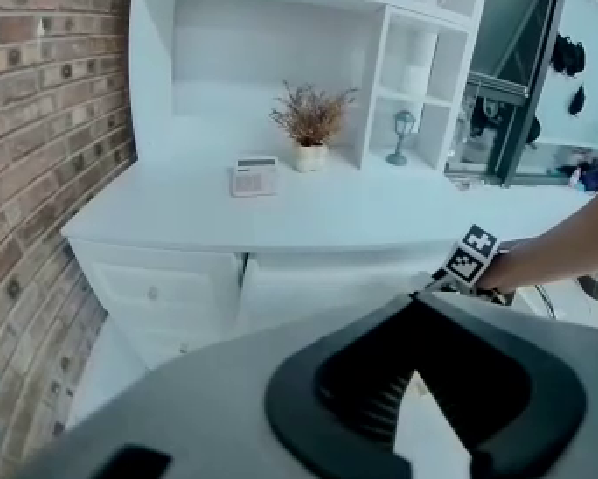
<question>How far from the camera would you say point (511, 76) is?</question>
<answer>roughly 1068 mm</answer>
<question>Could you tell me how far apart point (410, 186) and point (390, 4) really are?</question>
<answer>roughly 538 mm</answer>
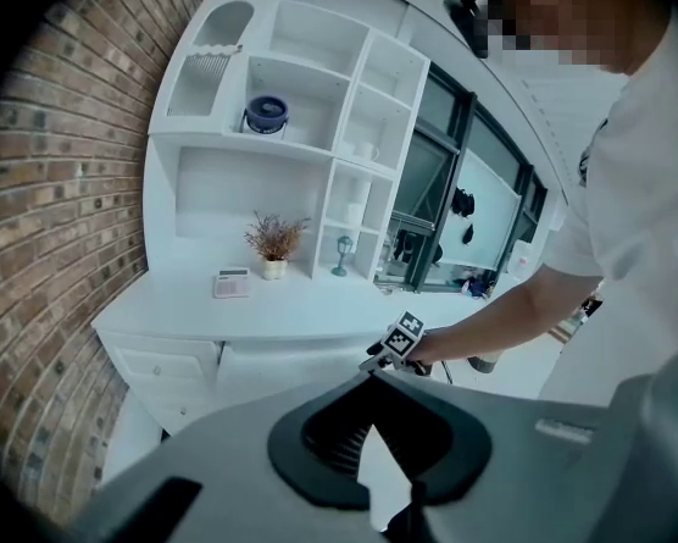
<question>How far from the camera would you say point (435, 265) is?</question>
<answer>roughly 1987 mm</answer>
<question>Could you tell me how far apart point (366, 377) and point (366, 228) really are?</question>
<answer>roughly 763 mm</answer>
